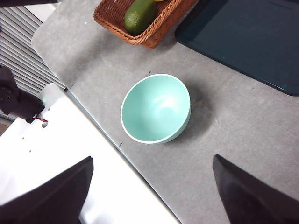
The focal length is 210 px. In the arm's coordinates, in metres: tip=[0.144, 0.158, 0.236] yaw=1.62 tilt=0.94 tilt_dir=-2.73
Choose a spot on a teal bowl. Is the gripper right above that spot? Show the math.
Teal bowl: at (156, 108)
Where the gripper would land: (220, 197)
Error right in the image ≈ -0.092 m
Error up in the image ≈ 0.155 m
Image right, in the arm's axes = (cos(yaw), sin(yaw)) = (cos(1.62), sin(1.62)) = (-0.049, 0.999)
Image up, in the arm's axes = (-sin(yaw), cos(yaw)) = (-0.999, -0.049)
Move = error right × image right + error up × image up = -0.092 × (-0.049, 0.999) + 0.155 × (-0.999, -0.049) = (-0.150, -0.100) m
Goal = tip + move = (0.144, 0.158) + (-0.150, -0.100) = (-0.006, 0.058) m
Length of the move = √((-0.150)² + (-0.100)²) = 0.180 m
Lined up (within 0.02 m)? 0.180 ≥ 0.02, so no
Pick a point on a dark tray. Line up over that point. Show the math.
Dark tray: at (248, 37)
Where the gripper would land: (220, 197)
Error right in the image ≈ 0.085 m
Error up in the image ≈ 0.255 m
Image right, in the arm's axes = (cos(yaw), sin(yaw)) = (cos(1.62), sin(1.62)) = (-0.049, 0.999)
Image up, in the arm's axes = (-sin(yaw), cos(yaw)) = (-0.999, -0.049)
Move = error right × image right + error up × image up = 0.085 × (-0.049, 0.999) + 0.255 × (-0.999, -0.049) = (-0.259, 0.072) m
Goal = tip + move = (0.144, 0.158) + (-0.259, 0.072) = (-0.115, 0.230) m
Length of the move = √((-0.259)² + 0.072²) = 0.269 m
Lined up already (within 0.02 m)? 0.269 ≥ 0.02, so no
